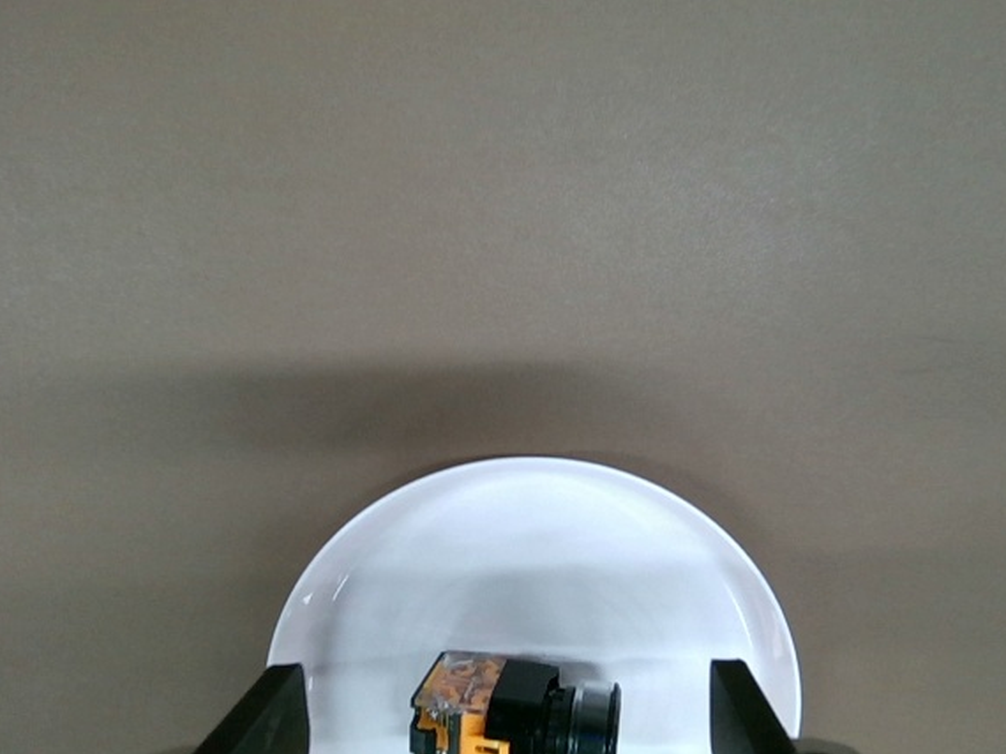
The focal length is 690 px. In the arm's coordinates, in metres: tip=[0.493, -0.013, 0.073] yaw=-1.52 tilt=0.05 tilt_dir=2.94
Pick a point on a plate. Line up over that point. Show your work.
Plate: pixel (570, 564)
Where the gripper would land: (522, 560)
Offset right in the picture ≈ 0.017 m
Offset up in the picture ≈ -0.002 m
Picture right, in the arm's axes = (cos(yaw), sin(yaw)) = (cos(-1.52), sin(-1.52)) = (0.051, -0.999)
Picture up, in the arm's axes = (-sin(yaw), cos(yaw)) = (0.999, 0.051)
Move = offset right * picture right + offset up * picture up = 0.017 * (0.051, -0.999) + (-0.002) * (0.999, 0.051) = (-0.001, -0.017) m
New position = tip + move = (0.493, -0.013) + (-0.001, -0.017) = (0.492, -0.030) m
Distance to move = sqrt((-0.001)^2 + (-0.017)^2) = 0.017 m
Lined up already (within 0.02 m)? 0.017 < 0.02, so yes
